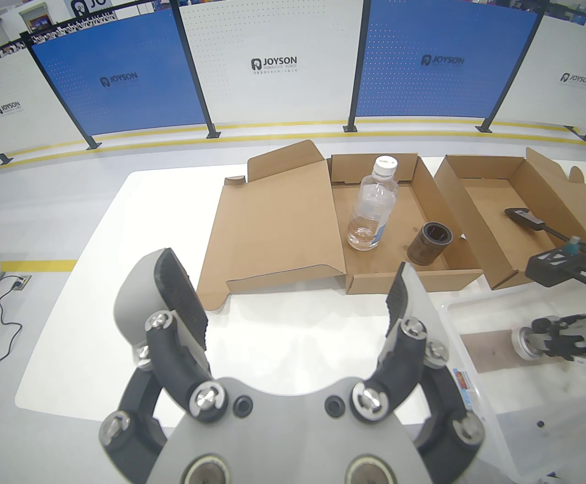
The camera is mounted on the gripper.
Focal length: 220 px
Quick one: is the bottle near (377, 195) farther from the lens than the cardboard box near (477, 187), or closer?

closer

With the bottle as the goal, is the required motion of the cardboard box near (477, 187) to the left or to the right in the image?

left

With the wrist camera held in place, toward which side should the dark cylindrical bearing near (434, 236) be moved to centre it horizontally in the image?

left

Is the bottle too wide for gripper fingers that max out at 40 mm? Answer yes or no.

yes

